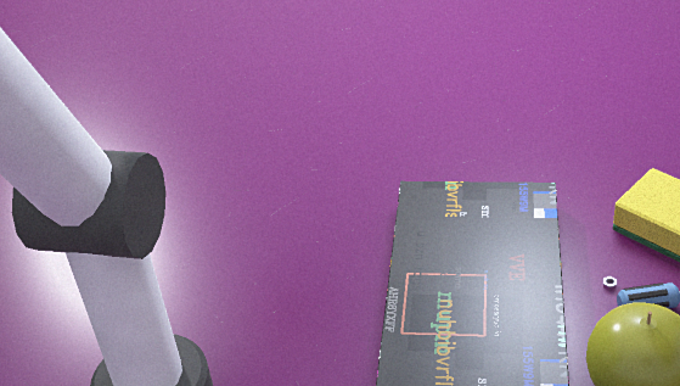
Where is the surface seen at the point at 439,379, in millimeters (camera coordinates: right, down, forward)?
(70, 130, 698)

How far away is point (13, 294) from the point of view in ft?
2.759

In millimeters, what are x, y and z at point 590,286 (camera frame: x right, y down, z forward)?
(198, 74, 786)

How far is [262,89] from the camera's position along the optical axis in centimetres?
104.2

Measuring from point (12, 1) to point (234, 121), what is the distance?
0.416 m

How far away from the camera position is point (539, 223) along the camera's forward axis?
2.655ft

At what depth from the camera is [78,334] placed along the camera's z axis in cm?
79.9

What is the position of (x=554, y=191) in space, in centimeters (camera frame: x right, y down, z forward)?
(18.1, -0.1, 83.7)

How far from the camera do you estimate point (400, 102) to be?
3.283 ft

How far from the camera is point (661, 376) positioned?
2.119ft

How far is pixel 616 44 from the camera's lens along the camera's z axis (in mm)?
1047

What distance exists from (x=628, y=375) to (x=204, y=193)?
42.9 cm

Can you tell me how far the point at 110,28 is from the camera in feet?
3.830

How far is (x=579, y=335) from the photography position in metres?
0.750
